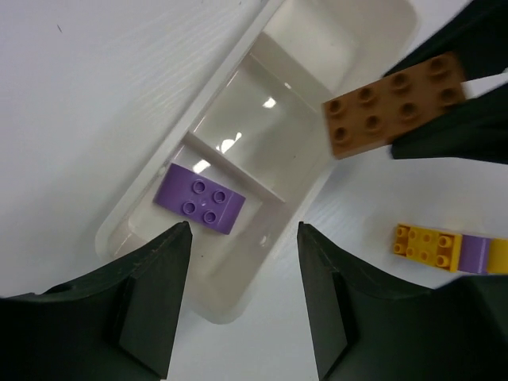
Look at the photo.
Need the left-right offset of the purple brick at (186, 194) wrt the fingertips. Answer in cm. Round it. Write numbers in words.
Four centimetres left.
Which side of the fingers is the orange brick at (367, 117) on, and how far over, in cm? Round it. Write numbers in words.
Six centimetres right.
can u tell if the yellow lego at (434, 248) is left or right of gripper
Right.
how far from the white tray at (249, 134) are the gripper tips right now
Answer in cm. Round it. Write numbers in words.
Twelve centimetres.
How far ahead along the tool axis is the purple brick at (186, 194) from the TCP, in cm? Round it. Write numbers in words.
Six centimetres.
